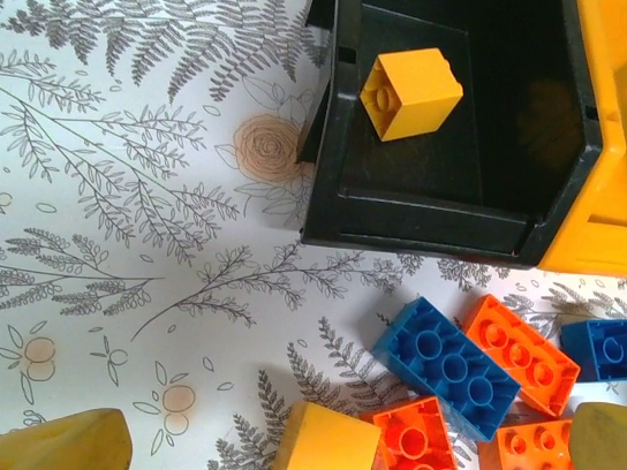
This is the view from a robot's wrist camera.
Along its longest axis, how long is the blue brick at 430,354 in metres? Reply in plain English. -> Probably 0.066 m.
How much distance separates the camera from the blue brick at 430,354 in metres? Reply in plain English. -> Approximately 0.206 m.
